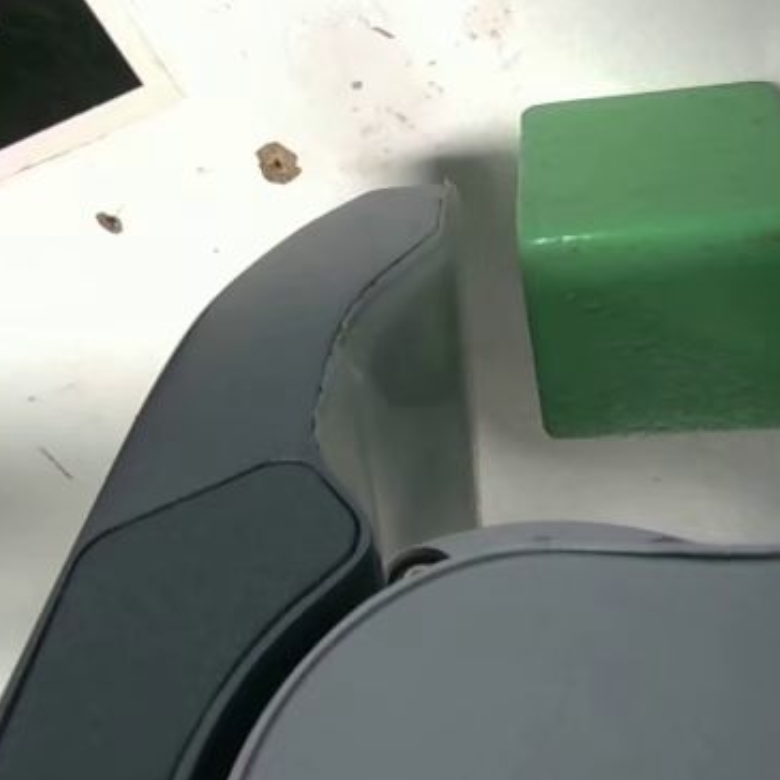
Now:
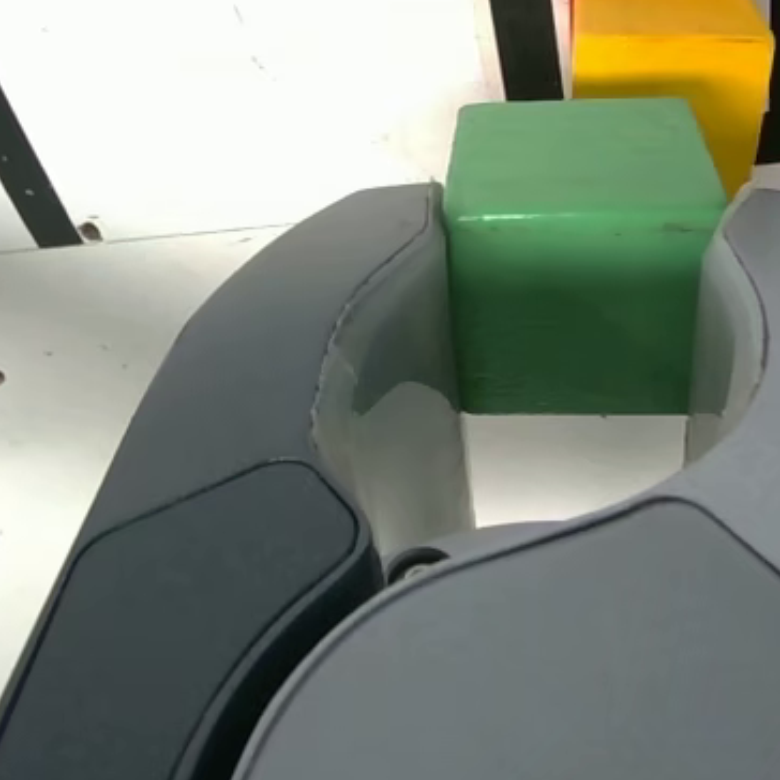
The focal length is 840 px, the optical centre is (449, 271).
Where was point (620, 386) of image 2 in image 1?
moved
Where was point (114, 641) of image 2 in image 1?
on the gripper
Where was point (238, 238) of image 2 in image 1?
out of view
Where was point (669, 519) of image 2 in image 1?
on the gripper
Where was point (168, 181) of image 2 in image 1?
out of view
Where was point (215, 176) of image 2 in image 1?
out of view
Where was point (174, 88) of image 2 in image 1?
out of view
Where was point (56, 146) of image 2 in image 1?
out of view
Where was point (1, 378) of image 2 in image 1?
out of view
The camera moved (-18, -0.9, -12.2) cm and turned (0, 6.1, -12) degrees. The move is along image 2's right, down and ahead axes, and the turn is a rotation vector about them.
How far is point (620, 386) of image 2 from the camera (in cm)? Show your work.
In image 1: it moved, so can't triangulate
Depth by eye ≈ 12.1 cm
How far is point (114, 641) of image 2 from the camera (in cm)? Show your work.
In image 1: it moves with the camera, so can't triangulate
Depth by eye ≈ 6.3 cm
